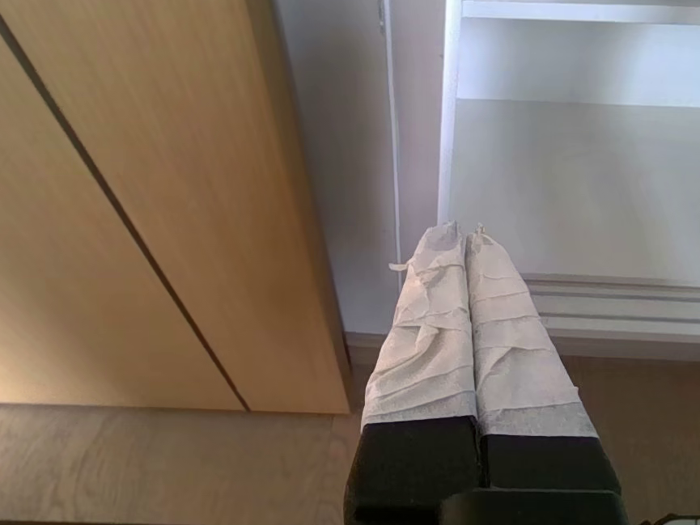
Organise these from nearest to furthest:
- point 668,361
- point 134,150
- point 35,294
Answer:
point 134,150, point 35,294, point 668,361

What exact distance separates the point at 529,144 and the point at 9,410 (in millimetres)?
975

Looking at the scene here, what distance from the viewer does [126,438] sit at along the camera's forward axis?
31.51 inches

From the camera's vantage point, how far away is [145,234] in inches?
18.62

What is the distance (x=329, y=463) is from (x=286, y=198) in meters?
0.470

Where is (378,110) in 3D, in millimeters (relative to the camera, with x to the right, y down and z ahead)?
(27, -140, 481)

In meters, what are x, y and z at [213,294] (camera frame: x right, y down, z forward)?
(-0.134, 0.031, 0.540)

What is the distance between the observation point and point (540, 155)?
967mm

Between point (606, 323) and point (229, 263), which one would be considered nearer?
point (229, 263)

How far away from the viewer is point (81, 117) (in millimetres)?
378

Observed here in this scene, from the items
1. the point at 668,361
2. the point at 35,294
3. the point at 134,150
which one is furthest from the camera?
the point at 668,361

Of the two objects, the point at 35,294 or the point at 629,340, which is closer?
the point at 35,294

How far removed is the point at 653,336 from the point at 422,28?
2.030 ft

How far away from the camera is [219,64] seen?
335 millimetres

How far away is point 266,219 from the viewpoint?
17.58 inches

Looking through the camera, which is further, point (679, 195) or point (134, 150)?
point (679, 195)

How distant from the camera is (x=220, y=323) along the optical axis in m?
0.585

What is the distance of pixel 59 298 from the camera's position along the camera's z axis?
56.4 cm

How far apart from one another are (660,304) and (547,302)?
0.595 feet

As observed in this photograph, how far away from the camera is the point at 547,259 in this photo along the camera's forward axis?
0.850 m

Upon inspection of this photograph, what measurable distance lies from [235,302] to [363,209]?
16.9cm

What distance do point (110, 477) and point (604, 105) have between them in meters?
1.091

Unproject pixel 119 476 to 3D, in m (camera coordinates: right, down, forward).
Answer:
(-0.322, 0.301, 0.774)
